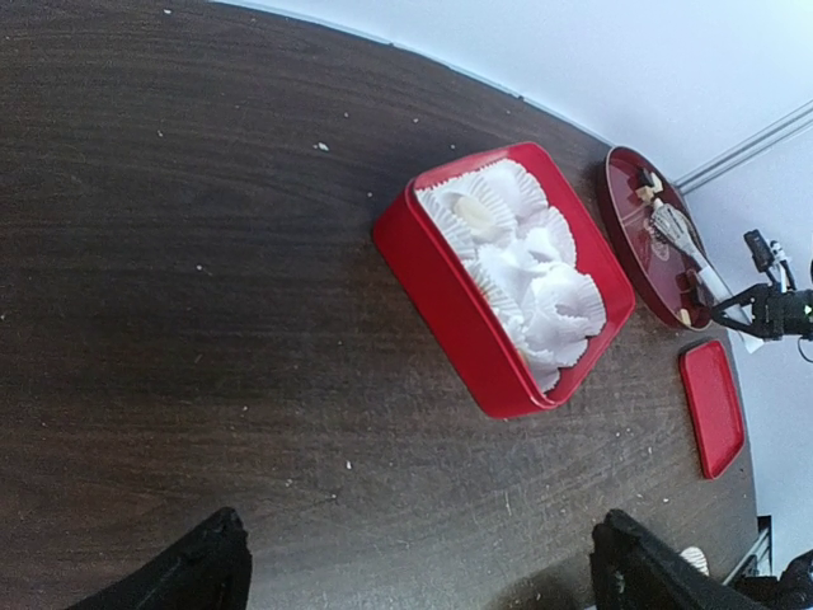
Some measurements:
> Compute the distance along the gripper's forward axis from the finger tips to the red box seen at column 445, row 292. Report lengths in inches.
7.9
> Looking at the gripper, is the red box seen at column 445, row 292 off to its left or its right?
right
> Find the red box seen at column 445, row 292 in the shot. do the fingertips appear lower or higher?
lower
